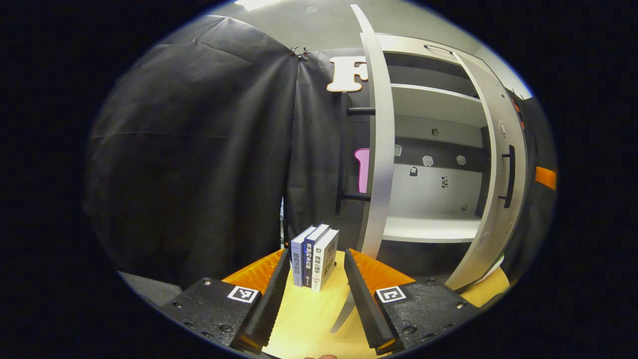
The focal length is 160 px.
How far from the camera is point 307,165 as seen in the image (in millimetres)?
729

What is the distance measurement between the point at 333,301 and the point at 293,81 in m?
1.099

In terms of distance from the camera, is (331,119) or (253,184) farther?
(331,119)

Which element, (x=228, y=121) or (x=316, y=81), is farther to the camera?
(x=316, y=81)

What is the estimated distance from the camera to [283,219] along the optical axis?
0.747m

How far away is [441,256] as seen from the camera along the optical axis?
460mm

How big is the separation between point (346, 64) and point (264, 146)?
24.83 inches

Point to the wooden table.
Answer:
(309,319)

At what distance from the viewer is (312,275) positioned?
45.7 cm

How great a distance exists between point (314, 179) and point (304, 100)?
453mm

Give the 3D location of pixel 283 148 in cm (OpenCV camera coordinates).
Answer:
(-15.4, -16.8, 66.7)

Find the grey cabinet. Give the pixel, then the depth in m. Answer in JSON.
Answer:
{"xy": [428, 227], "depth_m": 0.385}

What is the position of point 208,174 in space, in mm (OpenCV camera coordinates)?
(-309, -24, 370)

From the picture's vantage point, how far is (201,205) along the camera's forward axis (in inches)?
13.85

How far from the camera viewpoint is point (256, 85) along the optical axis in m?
0.459

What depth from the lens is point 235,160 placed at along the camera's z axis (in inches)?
17.58

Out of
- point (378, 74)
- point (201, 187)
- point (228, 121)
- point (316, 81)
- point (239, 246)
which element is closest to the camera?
point (378, 74)

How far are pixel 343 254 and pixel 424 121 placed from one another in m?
0.793

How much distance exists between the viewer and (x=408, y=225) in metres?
0.415
